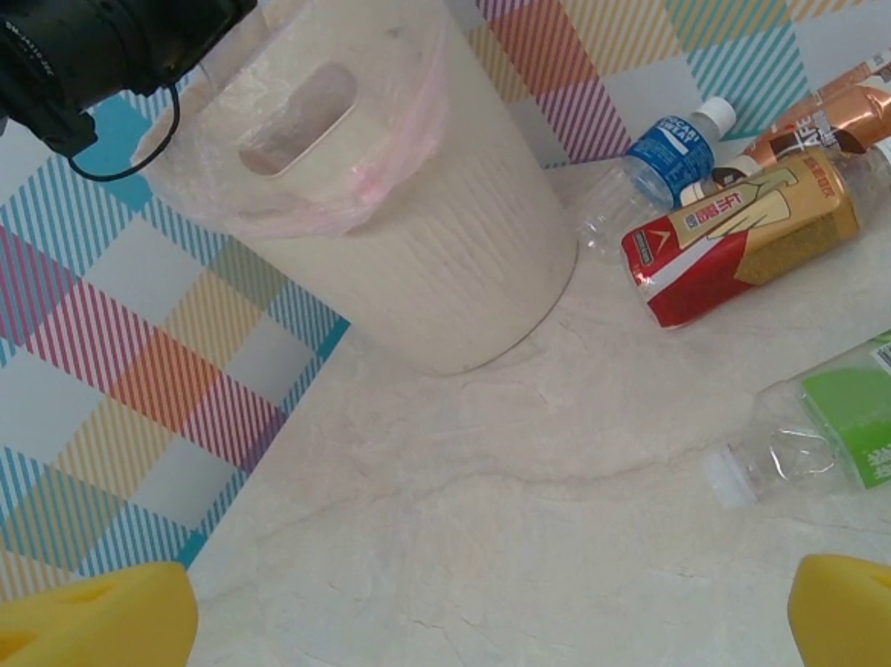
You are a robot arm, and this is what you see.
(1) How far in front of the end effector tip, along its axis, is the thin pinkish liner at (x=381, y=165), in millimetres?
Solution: 339 mm.
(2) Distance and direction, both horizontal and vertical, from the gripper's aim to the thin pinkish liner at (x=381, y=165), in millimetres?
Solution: 68 mm to the left, then 17 mm up.
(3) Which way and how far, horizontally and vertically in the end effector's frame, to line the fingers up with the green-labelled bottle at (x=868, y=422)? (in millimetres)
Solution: 175 mm to the right, then 71 mm down.
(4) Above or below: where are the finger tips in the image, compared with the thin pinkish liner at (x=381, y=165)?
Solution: Below.
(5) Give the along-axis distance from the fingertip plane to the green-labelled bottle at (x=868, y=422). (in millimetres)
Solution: 164 mm.
